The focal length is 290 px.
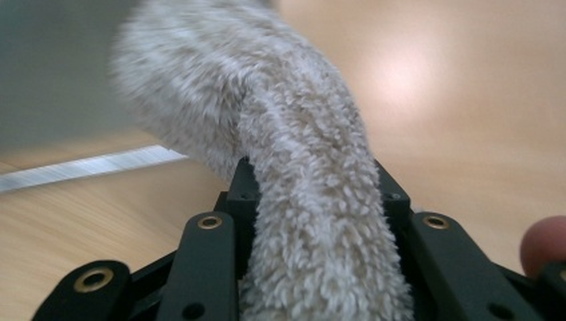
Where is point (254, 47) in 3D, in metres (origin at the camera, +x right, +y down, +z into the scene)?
(-0.010, -0.040, 0.102)

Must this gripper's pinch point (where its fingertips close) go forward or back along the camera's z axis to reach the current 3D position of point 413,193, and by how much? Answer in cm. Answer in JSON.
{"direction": "forward", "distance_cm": 5.5}

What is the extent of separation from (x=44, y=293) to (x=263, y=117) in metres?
0.14

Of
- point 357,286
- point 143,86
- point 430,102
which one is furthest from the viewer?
point 430,102

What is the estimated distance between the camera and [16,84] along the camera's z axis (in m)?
0.24

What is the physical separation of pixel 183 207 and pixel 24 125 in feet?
0.48

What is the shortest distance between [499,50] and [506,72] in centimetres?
3.1

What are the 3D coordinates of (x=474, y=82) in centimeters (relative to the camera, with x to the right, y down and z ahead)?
(14.8, -6.0, 22.3)

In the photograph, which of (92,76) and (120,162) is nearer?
(120,162)

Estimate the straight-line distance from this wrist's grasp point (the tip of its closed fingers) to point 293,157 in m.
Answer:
0.04

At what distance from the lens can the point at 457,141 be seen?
0.619 ft

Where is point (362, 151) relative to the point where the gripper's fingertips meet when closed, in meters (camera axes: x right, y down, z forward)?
(0.014, -0.009, -0.028)

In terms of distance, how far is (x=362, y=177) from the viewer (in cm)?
7.8

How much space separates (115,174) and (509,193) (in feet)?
0.77

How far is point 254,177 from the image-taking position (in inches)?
3.47

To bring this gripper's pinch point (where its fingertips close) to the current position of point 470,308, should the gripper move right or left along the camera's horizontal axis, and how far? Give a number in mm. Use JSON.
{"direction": "right", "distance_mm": 22}

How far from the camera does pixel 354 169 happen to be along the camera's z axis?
0.258 feet

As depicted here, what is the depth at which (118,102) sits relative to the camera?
0.724ft

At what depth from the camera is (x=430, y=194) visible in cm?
16.6

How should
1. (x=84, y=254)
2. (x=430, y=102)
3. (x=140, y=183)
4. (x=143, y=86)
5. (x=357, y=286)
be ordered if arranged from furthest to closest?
(x=430, y=102)
(x=140, y=183)
(x=84, y=254)
(x=143, y=86)
(x=357, y=286)

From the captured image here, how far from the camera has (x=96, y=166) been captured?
0.18 m

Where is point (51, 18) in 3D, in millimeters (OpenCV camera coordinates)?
(-240, -148, 300)

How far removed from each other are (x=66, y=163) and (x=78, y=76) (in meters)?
0.09

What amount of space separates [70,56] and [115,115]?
0.335ft

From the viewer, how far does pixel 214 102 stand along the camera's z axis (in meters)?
0.10

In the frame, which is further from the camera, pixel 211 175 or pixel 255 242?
pixel 211 175
